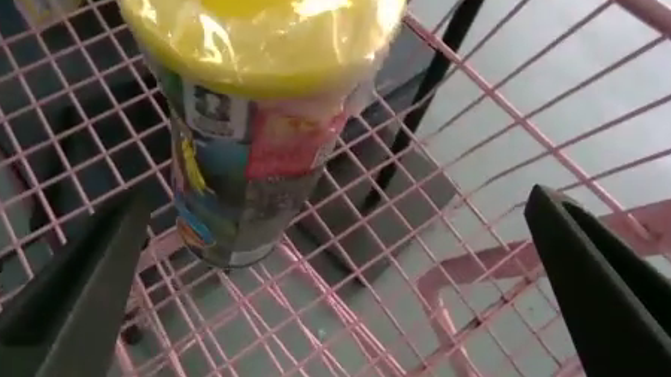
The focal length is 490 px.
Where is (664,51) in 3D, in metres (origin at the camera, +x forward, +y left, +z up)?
(1.392, -0.871, 0.363)

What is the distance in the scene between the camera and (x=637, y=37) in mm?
1446

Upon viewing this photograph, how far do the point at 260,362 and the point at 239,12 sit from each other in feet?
2.511

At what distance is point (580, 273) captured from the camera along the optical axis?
103 mm

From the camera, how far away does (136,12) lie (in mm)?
120

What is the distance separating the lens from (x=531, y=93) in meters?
1.294

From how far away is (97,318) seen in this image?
8.9 cm

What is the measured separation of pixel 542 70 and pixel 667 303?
4.503ft

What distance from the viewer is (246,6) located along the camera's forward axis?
0.126 m

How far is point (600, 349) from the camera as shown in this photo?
3.70 inches

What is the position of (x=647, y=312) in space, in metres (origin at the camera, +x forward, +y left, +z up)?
(0.084, -0.052, -0.021)

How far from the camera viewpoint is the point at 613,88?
131.2 centimetres

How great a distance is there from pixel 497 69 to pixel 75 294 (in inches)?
51.88

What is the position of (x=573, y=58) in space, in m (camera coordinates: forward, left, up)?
(1.369, -0.626, 0.341)

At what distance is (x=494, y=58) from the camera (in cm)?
129.3

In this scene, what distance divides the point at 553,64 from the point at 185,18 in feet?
4.593

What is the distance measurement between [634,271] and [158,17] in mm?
118

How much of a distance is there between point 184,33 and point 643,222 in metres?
0.300
